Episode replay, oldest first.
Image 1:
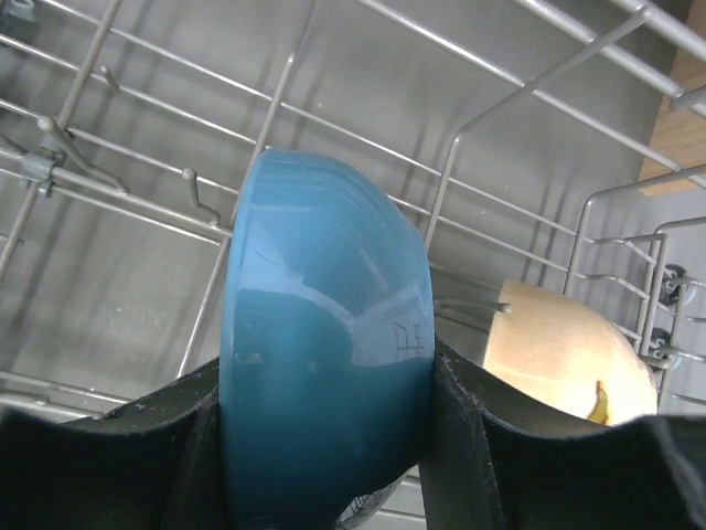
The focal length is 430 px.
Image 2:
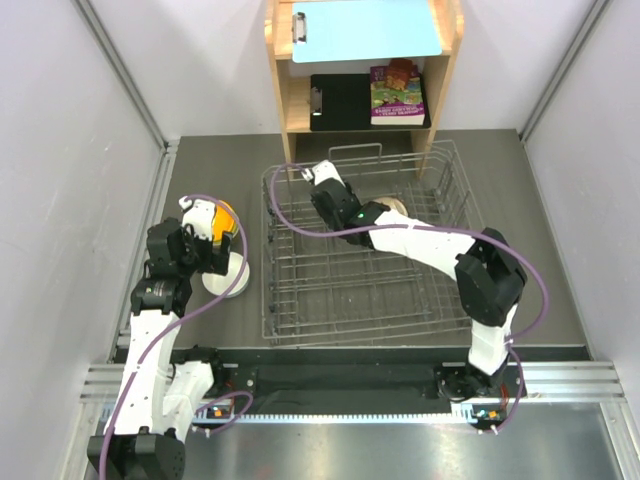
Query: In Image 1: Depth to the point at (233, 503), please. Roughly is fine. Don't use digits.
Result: Eight centimetres.
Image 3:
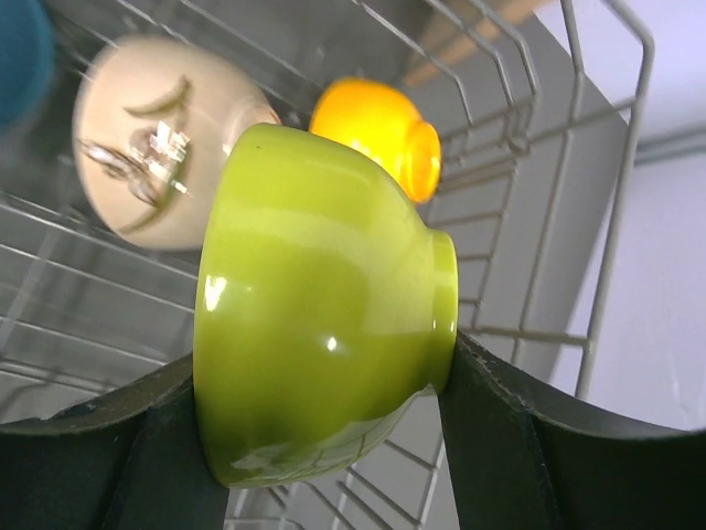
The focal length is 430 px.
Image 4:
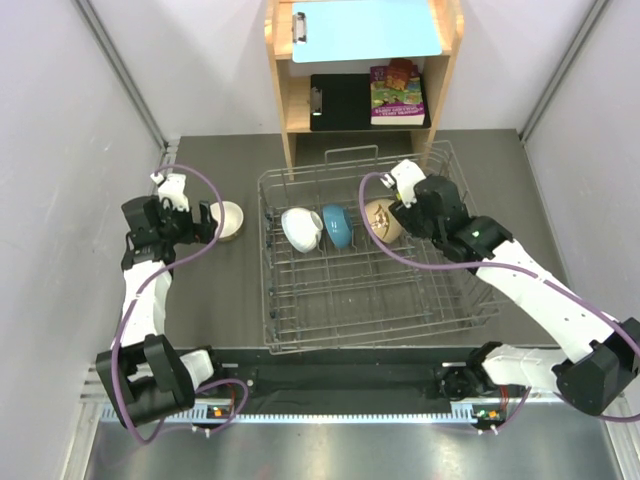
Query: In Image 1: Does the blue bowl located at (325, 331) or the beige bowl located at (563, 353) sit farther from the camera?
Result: The beige bowl.
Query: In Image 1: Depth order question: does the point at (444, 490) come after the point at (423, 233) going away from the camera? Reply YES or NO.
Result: NO.
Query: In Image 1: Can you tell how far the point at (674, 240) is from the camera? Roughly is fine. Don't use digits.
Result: Thirty-six centimetres.
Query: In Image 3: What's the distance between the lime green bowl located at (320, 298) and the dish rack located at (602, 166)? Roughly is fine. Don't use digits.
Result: Sixty-one centimetres.
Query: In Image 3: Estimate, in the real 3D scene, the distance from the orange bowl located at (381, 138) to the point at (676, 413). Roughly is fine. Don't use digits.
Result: Forty-one centimetres.
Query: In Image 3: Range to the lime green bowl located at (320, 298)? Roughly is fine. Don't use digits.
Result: Nine centimetres.
